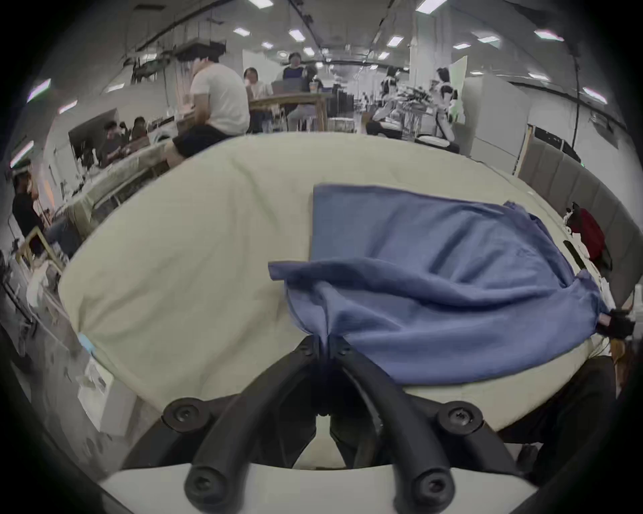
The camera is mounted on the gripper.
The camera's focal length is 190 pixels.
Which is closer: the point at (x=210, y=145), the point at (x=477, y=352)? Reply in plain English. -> For the point at (x=210, y=145) versus the point at (x=477, y=352), closer to the camera is the point at (x=477, y=352).
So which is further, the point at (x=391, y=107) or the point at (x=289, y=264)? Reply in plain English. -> Between the point at (x=391, y=107) and the point at (x=289, y=264), the one lying at greater depth is the point at (x=391, y=107).
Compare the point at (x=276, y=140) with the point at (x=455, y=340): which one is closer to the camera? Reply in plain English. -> Between the point at (x=455, y=340) and the point at (x=276, y=140), the nearer to the camera turns out to be the point at (x=455, y=340).
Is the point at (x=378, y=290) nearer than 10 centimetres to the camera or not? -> No
